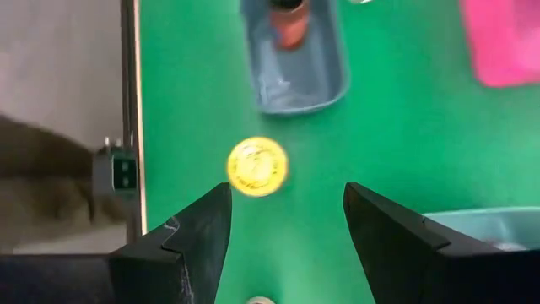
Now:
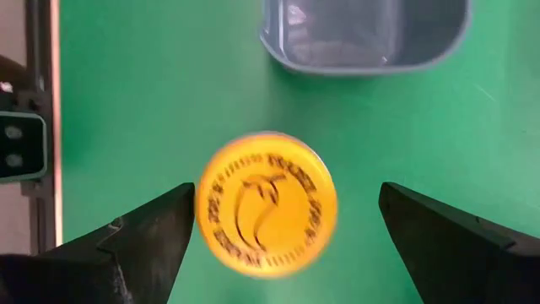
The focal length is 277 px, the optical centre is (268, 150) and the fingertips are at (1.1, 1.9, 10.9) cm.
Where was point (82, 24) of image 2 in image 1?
[155, 102]
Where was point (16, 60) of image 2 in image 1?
[119, 128]
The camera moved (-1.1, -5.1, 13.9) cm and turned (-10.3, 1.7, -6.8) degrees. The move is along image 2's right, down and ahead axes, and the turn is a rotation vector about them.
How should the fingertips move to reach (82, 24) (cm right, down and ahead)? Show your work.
Match in image 1: (155, 102)
Lens distortion: small
Corrected for the turn = (155, 102) rotated by (10.3, -1.7, 6.8) degrees = (149, 33)
Shift in x = 149 − 82 = 67 px
Pixels from centre = 149 − 268 = -119 px
Depth = (focal length × move right − pixels from centre × move ahead) ÷ shift = (277 × (-1.1) − (-119) × 13.9) ÷ 67 = (-304.7 − (-1654.1)) ÷ 67 = 1349.4 ÷ 67 = 20.1 cm
Right of the camera ≈ -13.8 cm
Down from the camera ≈ -9.2 cm
Offset = (right, down, depth) − fingertips = (-13.8, -9.2, 20.1) − (1.1, 1.9, 10.9) = (-14.9, -11.1, 9.2) cm
Between the fingers? no
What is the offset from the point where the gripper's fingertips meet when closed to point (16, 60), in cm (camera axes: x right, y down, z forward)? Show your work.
Match in image 1: (119, 128)
Lens distortion: small
Corrected for the turn = (119, 128) rotated by (10.3, -1.7, 6.8) degrees = (109, 57)
Shift in x = 109 − 16 = 93 px
Pixels from centre = 109 − 268 = -159 px
Depth = (focal length × move right − pixels from centre × move ahead) ÷ shift = (277 × (-1.1) − (-159) × 13.9) ÷ 93 = (-304.7 − (-2210.1)) ÷ 93 = 1905.4 ÷ 93 = 20.5 cm
Right of the camera ≈ -18.9 cm
Down from the camera ≈ -6.8 cm
Offset = (right, down, depth) − fingertips = (-18.9, -6.8, 20.5) − (1.1, 1.9, 10.9) = (-20.0, -8.7, 9.6) cm
Between the fingers? no
